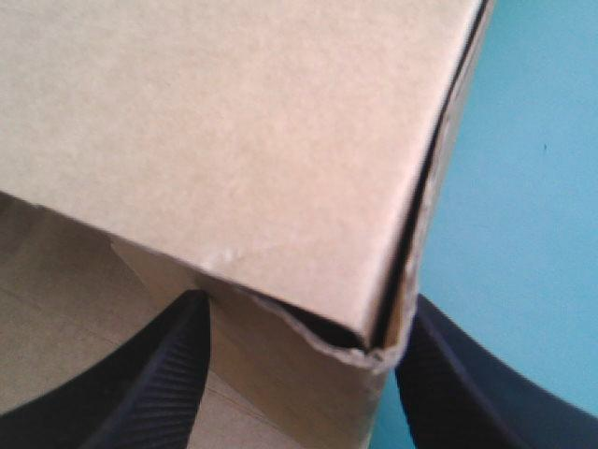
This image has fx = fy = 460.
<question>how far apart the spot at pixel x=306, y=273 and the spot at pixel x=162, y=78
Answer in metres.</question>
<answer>0.059 metres</answer>
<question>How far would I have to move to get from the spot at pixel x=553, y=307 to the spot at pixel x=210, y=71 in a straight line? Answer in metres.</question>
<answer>0.228 metres</answer>
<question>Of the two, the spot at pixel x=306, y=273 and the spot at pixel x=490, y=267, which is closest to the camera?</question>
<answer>the spot at pixel x=306, y=273</answer>
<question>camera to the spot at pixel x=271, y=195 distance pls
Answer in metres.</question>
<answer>0.094 metres</answer>
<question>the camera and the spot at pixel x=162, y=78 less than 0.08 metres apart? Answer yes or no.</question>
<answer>no</answer>
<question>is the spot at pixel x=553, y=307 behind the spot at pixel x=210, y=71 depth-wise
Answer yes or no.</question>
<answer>yes</answer>
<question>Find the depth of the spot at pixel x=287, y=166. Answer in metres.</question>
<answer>0.096 metres</answer>
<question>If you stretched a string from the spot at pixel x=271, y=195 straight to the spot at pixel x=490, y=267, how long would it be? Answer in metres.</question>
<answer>0.206 metres</answer>
